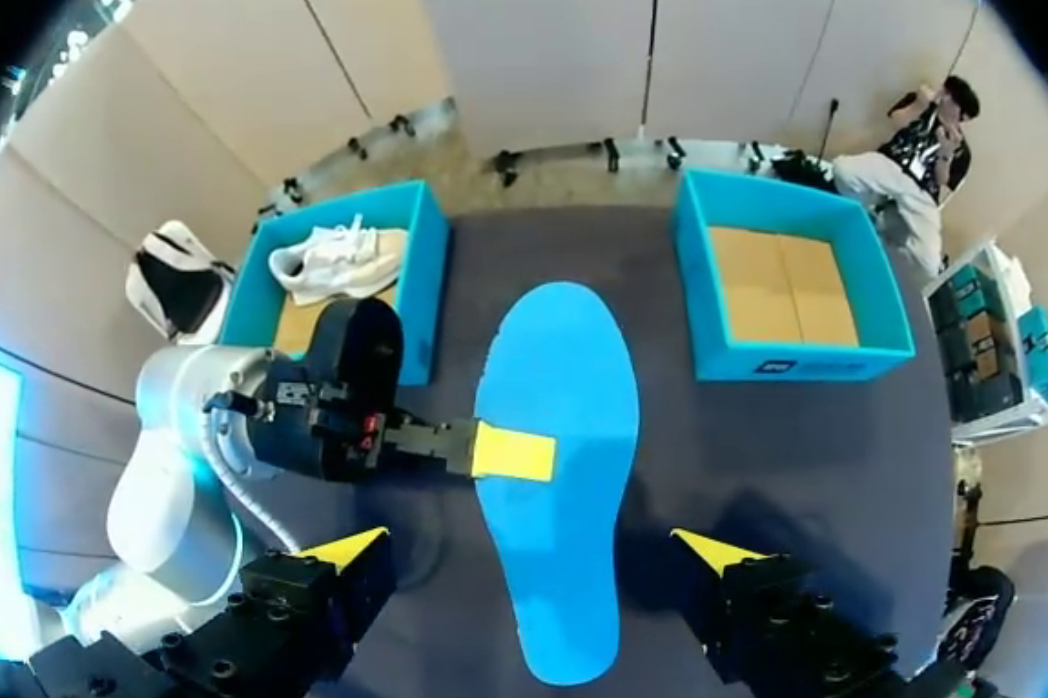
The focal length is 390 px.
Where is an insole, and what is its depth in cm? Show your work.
Position in the image: (560, 372)
Edges: (476, 483), (626, 483)
Size in pixels = 626 - 476 = 150 px
True size ~ 7.6 cm
Depth = focal length * true size / size in pixels = 390 * 7.6 / 150 = 19.8 cm
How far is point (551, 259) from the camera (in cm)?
61.6
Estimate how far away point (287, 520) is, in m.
0.556
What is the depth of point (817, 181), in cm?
137.3
